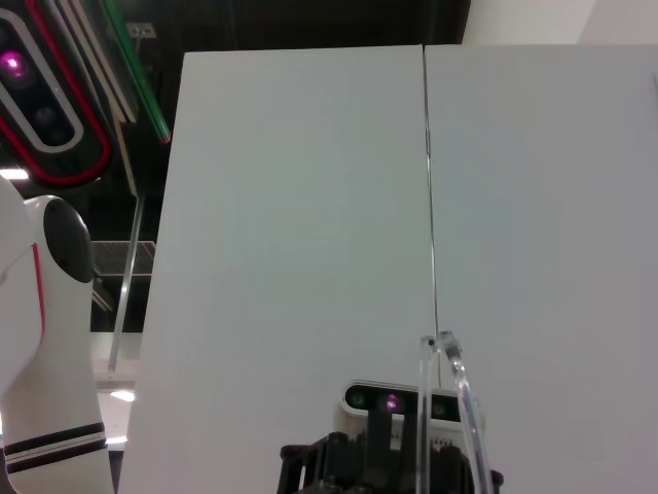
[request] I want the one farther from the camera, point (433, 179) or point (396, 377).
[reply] point (433, 179)
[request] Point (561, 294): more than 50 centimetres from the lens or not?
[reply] Yes.
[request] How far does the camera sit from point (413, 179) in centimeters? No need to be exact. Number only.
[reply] 88
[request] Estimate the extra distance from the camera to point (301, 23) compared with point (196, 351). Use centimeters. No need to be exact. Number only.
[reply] 233
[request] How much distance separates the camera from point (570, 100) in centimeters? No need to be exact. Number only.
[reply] 94
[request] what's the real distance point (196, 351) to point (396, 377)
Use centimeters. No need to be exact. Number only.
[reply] 25
